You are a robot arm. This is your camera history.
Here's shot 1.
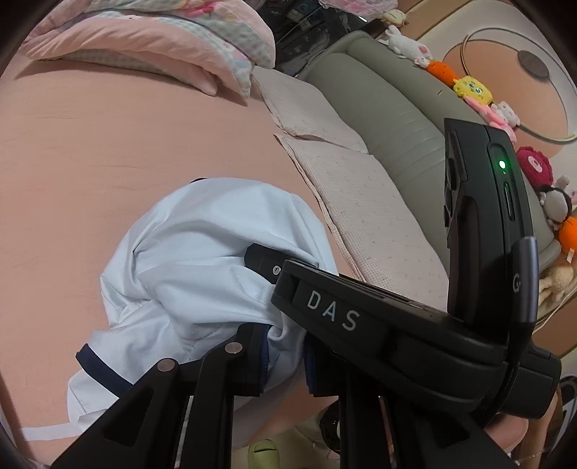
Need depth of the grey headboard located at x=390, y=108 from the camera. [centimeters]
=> I'd estimate 76 cm.
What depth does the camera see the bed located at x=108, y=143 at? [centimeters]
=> Depth: 27 cm.
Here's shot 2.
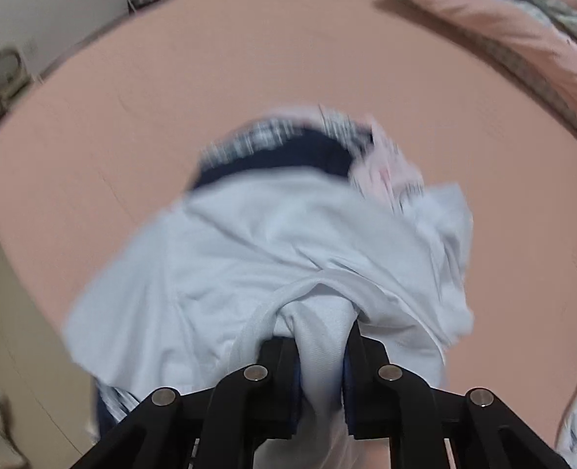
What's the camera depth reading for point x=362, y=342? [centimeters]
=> About 10 cm.
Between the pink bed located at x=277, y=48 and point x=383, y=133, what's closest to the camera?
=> That's point x=383, y=133.
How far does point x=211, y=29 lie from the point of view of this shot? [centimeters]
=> That's 47 cm.
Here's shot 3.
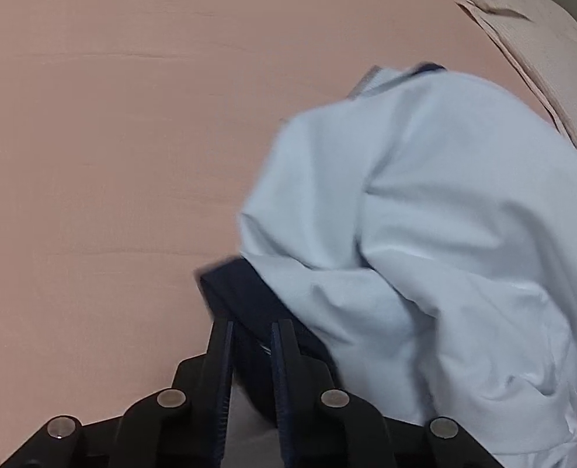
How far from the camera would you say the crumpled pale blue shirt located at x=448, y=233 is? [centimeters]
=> The crumpled pale blue shirt located at x=448, y=233 sits about 16 cm away.
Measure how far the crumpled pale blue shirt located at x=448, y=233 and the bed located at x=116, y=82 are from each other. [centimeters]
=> Estimated: 22 cm.
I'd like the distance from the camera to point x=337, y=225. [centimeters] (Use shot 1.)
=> Roughly 51 cm from the viewpoint.
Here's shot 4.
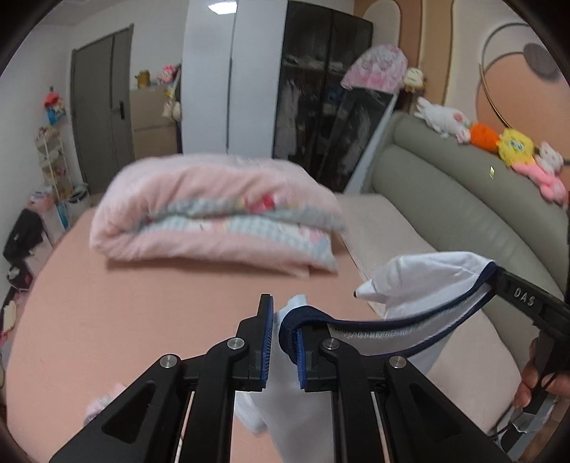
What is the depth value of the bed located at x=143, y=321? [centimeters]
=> Somewhere near 54 cm.
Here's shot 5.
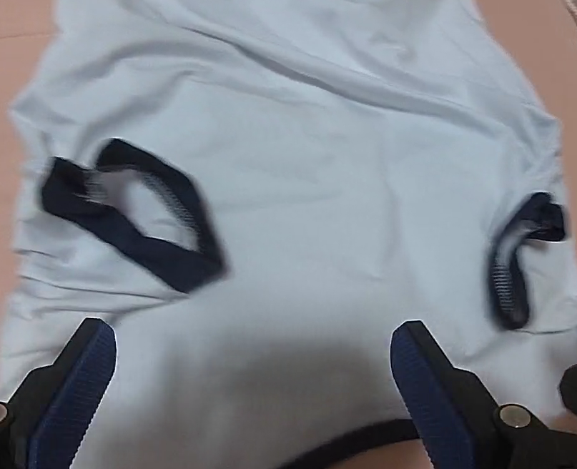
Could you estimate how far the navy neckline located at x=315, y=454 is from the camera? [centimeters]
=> About 19 cm.
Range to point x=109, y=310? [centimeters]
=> Point x=109, y=310 sits about 17 cm away.
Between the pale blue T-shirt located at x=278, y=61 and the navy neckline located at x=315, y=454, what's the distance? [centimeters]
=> 22 cm
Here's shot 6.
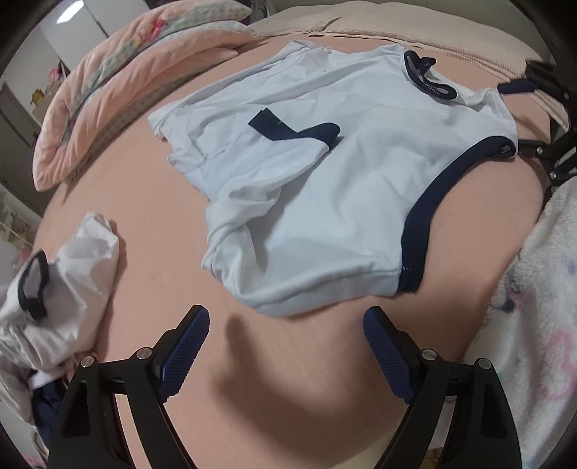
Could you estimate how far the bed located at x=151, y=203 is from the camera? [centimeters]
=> The depth is 23 cm.
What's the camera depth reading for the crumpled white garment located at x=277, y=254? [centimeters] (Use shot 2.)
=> The crumpled white garment located at x=277, y=254 sits about 20 cm away.
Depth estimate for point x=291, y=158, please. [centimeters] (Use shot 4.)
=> 196 cm, roughly.
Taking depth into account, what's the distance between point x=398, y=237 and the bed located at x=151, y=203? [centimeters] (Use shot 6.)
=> Close to 26 cm.
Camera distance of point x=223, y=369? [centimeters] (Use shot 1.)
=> That's 6 cm.
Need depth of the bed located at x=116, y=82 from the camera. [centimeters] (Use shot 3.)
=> That's 21 cm.
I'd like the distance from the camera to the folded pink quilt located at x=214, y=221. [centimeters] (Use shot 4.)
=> I'd say 66 cm.
